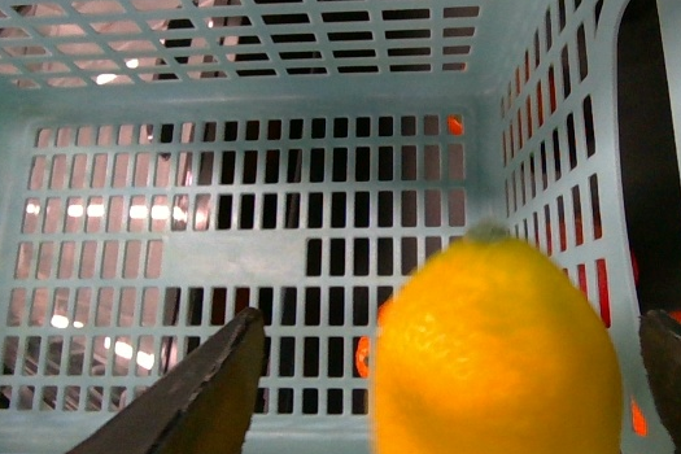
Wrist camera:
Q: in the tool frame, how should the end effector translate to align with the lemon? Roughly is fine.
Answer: 1 cm to the right and 1 cm down.
